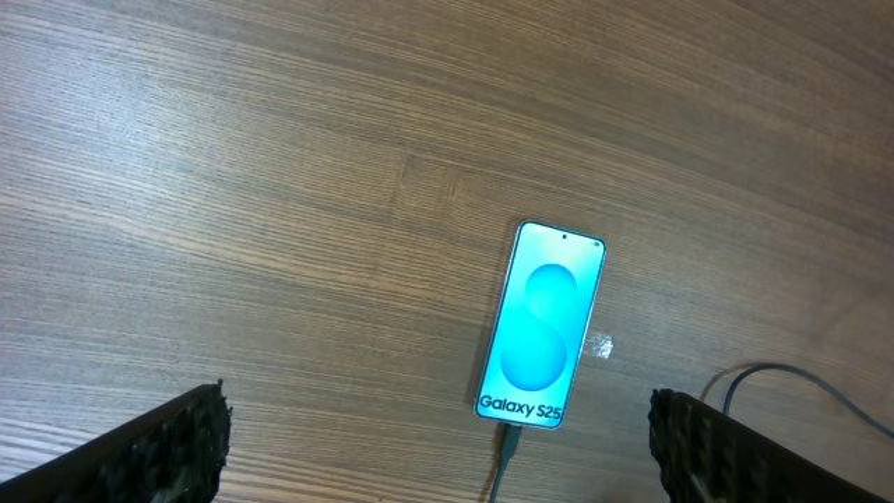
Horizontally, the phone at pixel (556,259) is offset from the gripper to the right.
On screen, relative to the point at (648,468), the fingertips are higher.
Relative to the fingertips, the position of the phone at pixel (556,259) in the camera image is higher.
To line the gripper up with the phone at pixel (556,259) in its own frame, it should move 78 mm right and 76 mm down.
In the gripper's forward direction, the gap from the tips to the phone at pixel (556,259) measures 222 mm.
